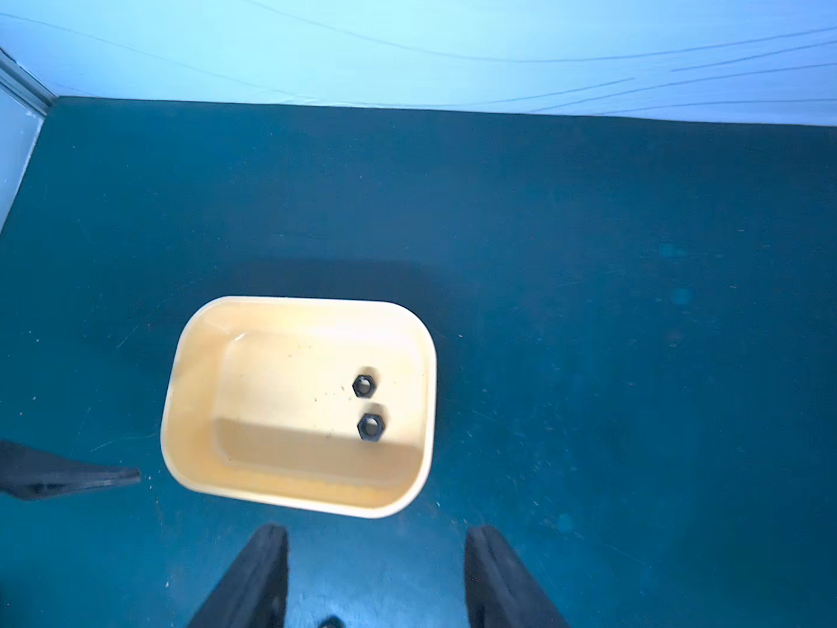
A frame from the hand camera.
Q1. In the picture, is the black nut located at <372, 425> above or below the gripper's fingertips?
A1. Above.

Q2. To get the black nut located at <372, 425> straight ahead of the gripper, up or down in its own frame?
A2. Down.

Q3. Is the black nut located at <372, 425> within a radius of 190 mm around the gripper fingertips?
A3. No.

